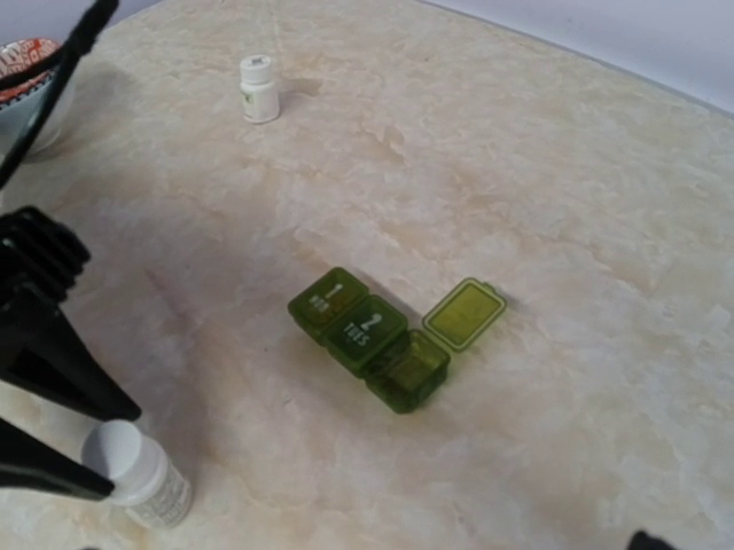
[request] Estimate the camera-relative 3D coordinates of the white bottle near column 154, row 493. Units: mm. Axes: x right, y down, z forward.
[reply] (-90, 95, 238)
